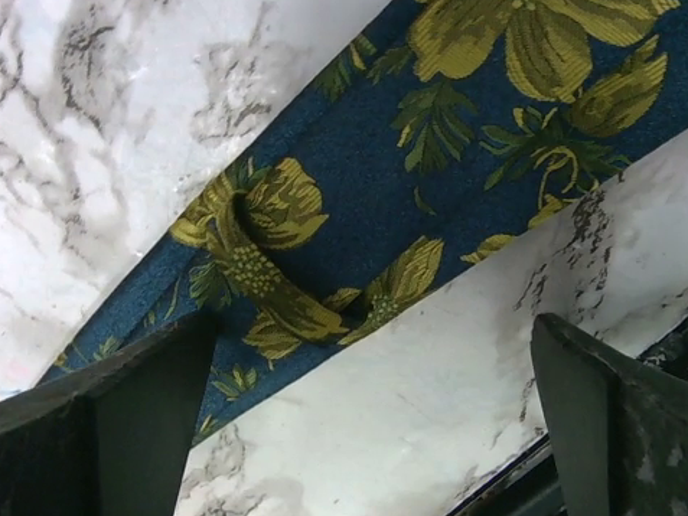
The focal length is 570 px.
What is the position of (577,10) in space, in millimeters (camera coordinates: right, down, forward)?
(44, -47, 102)

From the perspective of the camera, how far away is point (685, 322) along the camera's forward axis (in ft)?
0.454

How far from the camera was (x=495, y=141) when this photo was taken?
0.117 metres

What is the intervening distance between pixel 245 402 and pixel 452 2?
0.122 metres

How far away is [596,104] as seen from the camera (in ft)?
0.361

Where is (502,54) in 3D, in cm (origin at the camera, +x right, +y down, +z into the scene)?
(3.1, -4.0, 10.8)

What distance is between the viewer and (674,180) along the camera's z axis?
12.1 centimetres

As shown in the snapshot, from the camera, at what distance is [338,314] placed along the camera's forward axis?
139 millimetres

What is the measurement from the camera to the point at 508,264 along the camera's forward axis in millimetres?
139

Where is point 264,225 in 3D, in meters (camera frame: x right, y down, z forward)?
(-0.018, -0.008, 0.136)

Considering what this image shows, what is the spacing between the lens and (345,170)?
0.127 m

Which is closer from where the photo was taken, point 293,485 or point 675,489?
point 675,489

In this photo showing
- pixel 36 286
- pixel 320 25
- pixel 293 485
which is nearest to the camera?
pixel 320 25

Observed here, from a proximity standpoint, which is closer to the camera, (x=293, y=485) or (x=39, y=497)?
(x=39, y=497)

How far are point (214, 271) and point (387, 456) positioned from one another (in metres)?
0.085

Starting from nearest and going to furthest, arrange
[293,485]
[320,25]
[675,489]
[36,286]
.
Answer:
[675,489], [320,25], [36,286], [293,485]

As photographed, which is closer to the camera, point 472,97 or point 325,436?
point 472,97

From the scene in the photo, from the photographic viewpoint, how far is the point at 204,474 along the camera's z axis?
204 millimetres

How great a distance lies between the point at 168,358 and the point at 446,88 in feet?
0.269

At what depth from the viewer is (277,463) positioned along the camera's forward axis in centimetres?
19.4

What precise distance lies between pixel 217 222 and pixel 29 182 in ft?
0.186

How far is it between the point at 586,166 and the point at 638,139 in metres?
0.012
